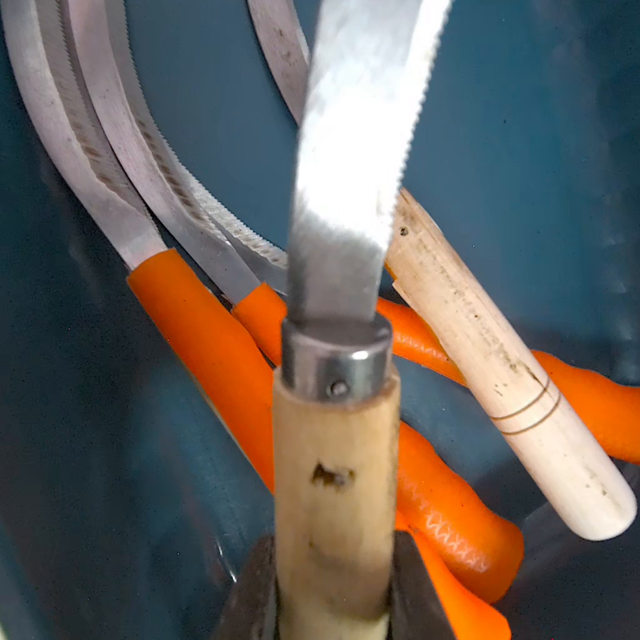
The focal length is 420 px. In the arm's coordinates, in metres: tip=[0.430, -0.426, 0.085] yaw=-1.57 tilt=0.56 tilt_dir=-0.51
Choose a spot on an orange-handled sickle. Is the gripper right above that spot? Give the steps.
Orange-handled sickle: pixel (217, 351)
Going straight down, the gripper lands at: (325, 561)
Gap right in the image ≈ -0.022 m
Gap up in the image ≈ 0.044 m
Image right, in the arm's axes = (cos(yaw), sin(yaw)) = (cos(-1.57), sin(-1.57)) = (0.001, -1.000)
Image up, in the arm's axes = (-sin(yaw), cos(yaw)) = (1.000, 0.001)
Move = gap right * image right + gap up * image up = -0.022 * (0.001, -1.000) + 0.044 * (1.000, 0.001) = (0.044, 0.022) m
New position = tip + move = (0.430, -0.426) + (0.044, 0.022) = (0.474, -0.404) m
Distance to move = sqrt(0.044^2 + 0.022^2) = 0.049 m
Lined up (within 0.02 m)? 0.049 >= 0.02, so no
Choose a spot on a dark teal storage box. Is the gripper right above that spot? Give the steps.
Dark teal storage box: pixel (617, 164)
Going straight down, the gripper lands at: (325, 561)
Gap right in the image ≈ 0.152 m
Gap up in the image ≈ 0.119 m
Image right, in the arm's axes = (cos(yaw), sin(yaw)) = (cos(-1.57), sin(-1.57)) = (0.001, -1.000)
Image up, in the arm's axes = (-sin(yaw), cos(yaw)) = (1.000, 0.001)
Move = gap right * image right + gap up * image up = 0.152 * (0.001, -1.000) + 0.119 * (1.000, 0.001) = (0.119, -0.152) m
New position = tip + move = (0.430, -0.426) + (0.119, -0.152) = (0.549, -0.578) m
Distance to move = sqrt(0.119^2 + (-0.152)^2) = 0.193 m
Lined up (within 0.02 m)? 0.193 >= 0.02, so no
